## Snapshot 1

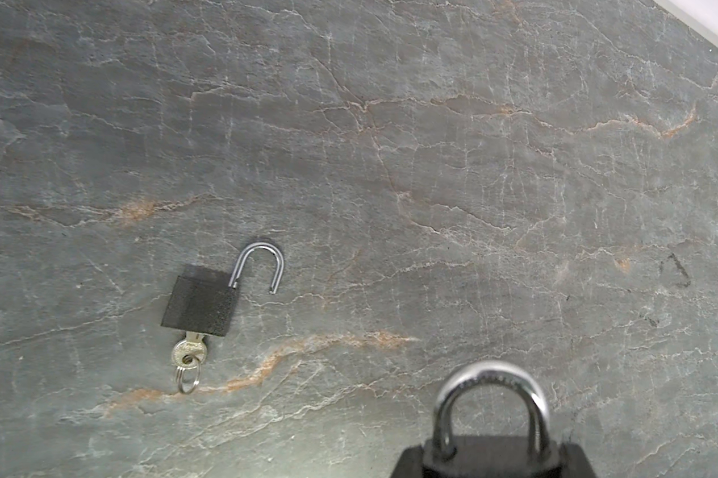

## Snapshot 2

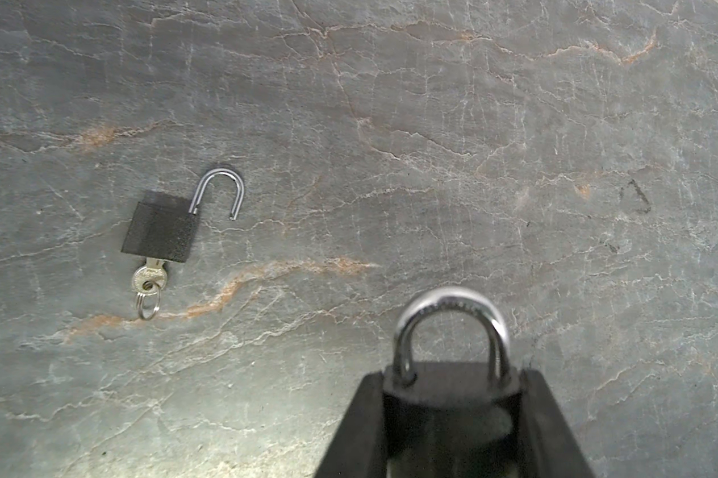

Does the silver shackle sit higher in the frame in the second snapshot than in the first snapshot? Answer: yes
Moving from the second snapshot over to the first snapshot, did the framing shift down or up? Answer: up
